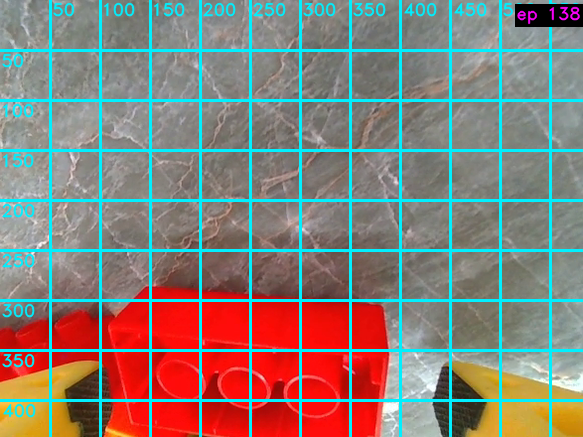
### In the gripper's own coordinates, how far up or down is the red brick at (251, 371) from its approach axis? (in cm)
0.5 cm up

